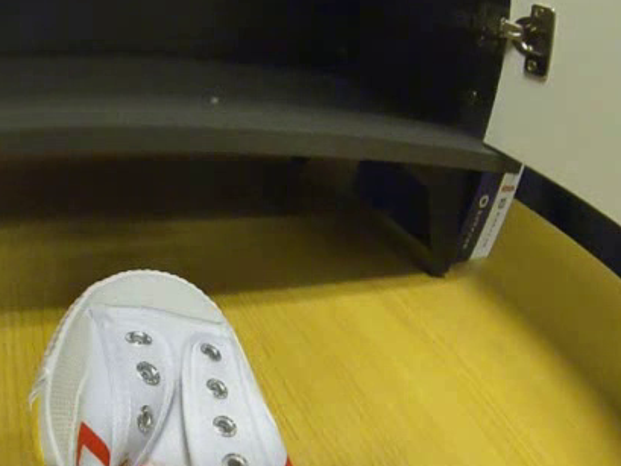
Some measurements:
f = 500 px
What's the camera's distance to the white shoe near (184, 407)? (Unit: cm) roughly 15.0 cm
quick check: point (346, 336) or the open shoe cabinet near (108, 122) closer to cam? the open shoe cabinet near (108, 122)
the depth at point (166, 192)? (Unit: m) roughly 0.422 m
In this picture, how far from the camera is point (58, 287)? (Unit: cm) roughly 27.5 cm
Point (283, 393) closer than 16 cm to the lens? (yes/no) no
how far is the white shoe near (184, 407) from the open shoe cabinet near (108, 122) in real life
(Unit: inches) roughly 5.8 in
